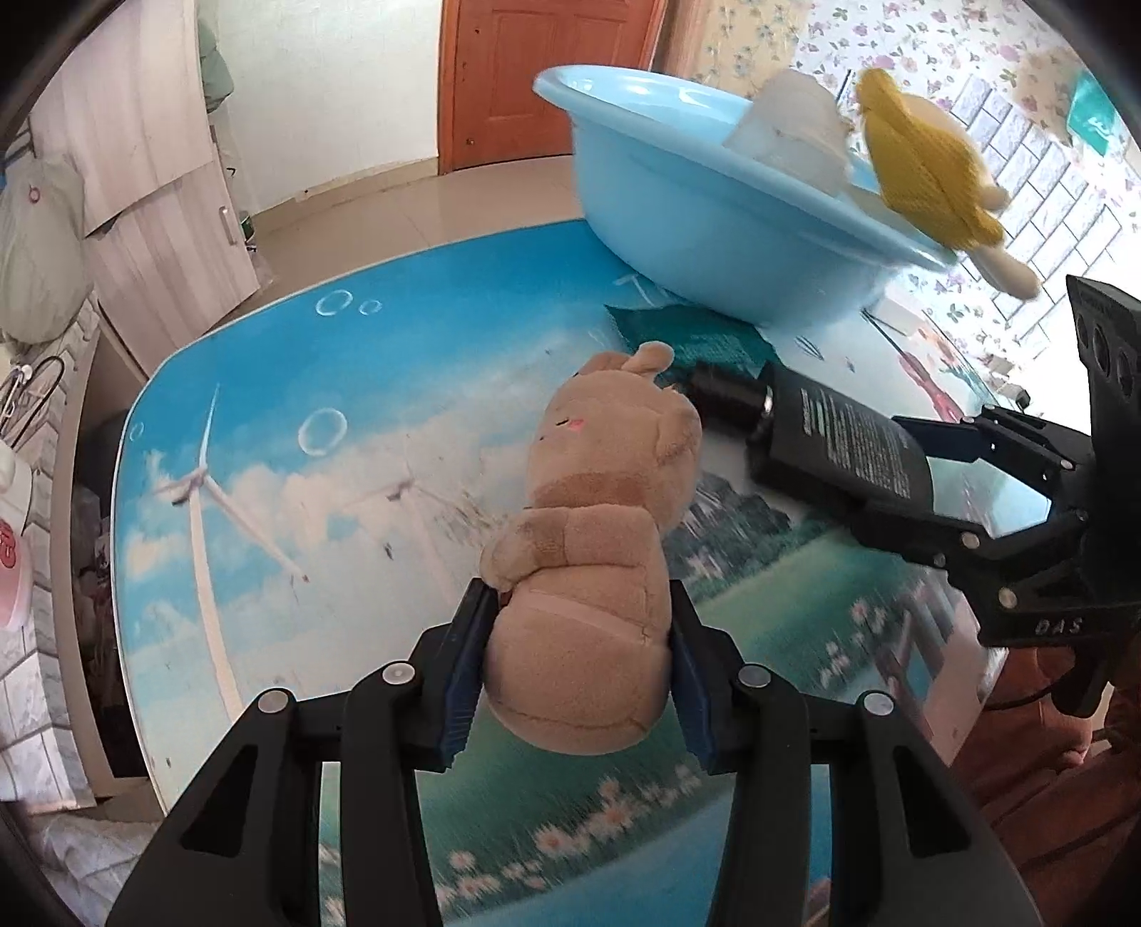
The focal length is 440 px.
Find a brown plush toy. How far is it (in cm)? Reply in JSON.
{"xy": [585, 571], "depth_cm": 9.1}
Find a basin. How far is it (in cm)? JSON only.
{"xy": [678, 214], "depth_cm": 15.3}
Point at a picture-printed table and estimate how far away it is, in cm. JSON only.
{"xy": [286, 443], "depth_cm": 14.3}
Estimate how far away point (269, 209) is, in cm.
97.6
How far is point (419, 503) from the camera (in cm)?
13.9
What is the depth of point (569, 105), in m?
0.12
